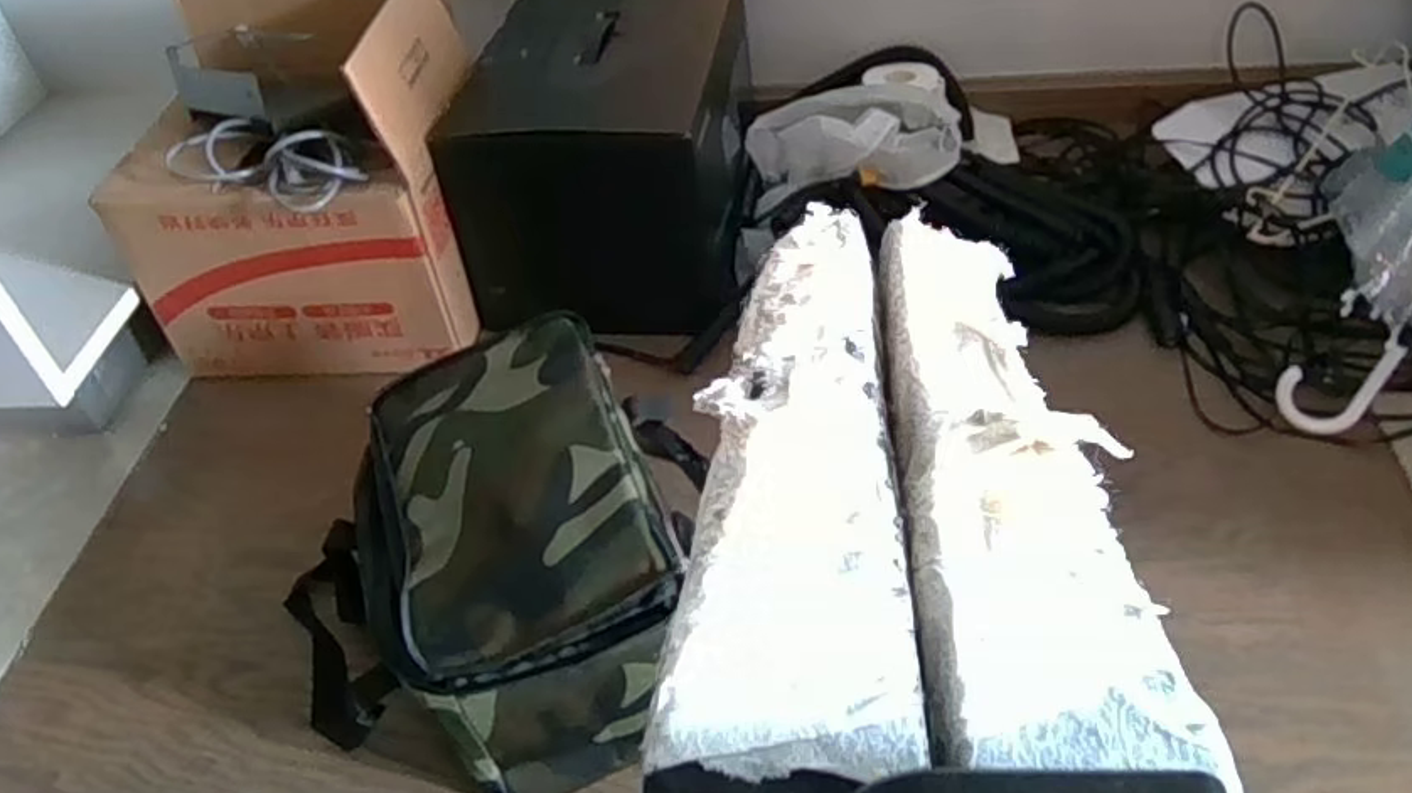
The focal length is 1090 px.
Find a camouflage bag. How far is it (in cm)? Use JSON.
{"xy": [499, 569], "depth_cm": 74.2}
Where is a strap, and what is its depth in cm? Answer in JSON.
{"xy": [373, 687], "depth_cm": 73.1}
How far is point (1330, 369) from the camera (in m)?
1.015
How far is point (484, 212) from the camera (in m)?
1.059
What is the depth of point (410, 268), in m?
1.037
